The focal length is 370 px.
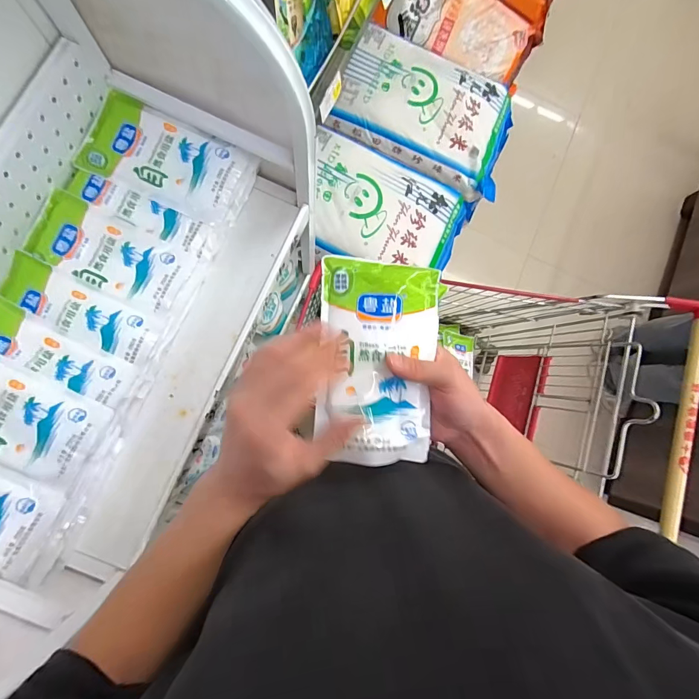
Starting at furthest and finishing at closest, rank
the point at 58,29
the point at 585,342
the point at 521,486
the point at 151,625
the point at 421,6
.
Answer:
the point at 421,6 > the point at 585,342 > the point at 58,29 > the point at 521,486 > the point at 151,625

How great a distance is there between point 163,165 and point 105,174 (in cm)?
7.2

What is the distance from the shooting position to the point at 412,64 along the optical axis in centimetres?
106.8

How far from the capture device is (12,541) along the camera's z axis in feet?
1.30

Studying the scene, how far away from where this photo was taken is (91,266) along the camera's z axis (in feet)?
1.51

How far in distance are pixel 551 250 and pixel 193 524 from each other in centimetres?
176.8

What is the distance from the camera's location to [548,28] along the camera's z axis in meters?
2.01

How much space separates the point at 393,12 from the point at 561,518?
1498 millimetres

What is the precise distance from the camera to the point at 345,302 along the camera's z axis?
1.154ft

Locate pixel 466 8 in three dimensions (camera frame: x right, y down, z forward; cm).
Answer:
(39.4, -115.1, 125.4)

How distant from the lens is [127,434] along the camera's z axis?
0.49 m

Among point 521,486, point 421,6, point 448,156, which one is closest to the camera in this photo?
point 521,486

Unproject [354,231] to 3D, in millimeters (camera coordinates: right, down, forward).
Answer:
(14, -313, 987)

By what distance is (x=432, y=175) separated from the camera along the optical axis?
1.07 metres

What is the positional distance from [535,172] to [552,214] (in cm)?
20.0

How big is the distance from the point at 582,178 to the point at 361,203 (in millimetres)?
1417

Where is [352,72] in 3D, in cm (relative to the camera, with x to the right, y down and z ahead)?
(0.9, -78.0, 104.8)

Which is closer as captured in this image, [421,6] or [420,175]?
[420,175]

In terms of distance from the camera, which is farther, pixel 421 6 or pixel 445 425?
pixel 421 6

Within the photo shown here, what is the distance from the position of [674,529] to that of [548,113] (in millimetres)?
1767

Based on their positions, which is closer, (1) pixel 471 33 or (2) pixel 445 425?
(2) pixel 445 425

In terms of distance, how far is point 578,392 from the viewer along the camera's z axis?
818mm

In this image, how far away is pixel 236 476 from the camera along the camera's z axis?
0.29m
